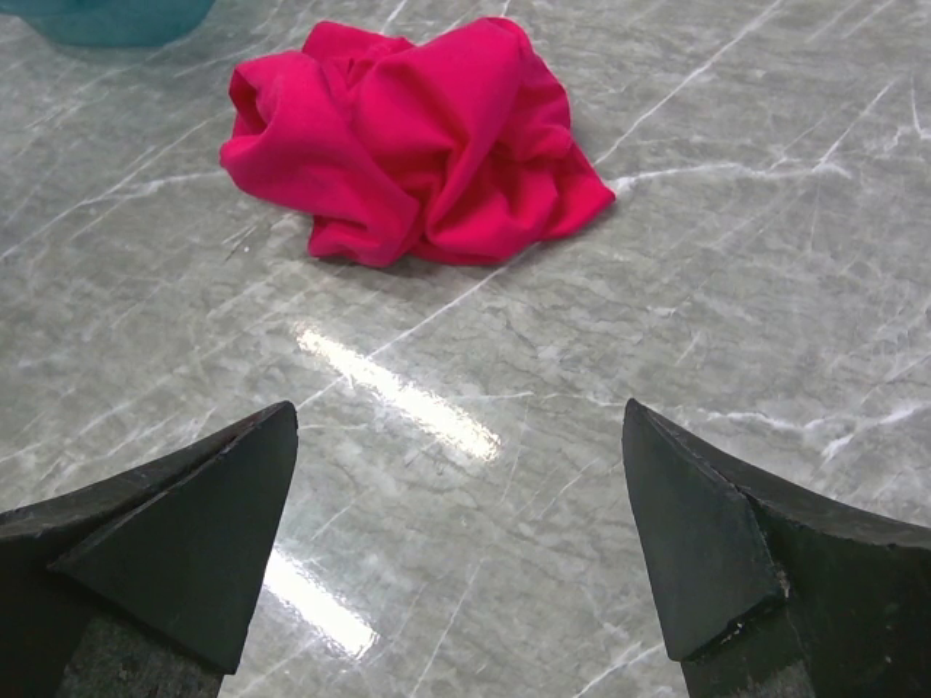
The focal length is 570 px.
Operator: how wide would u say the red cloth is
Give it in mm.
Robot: Edge to edge, the red cloth spans 127mm.
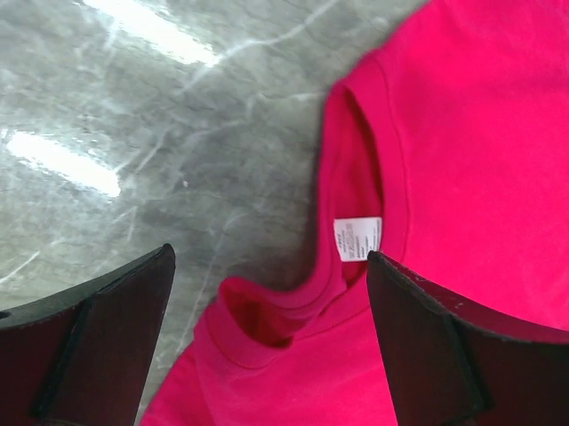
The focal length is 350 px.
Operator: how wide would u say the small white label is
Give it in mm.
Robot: Edge to edge, the small white label spans 27mm.
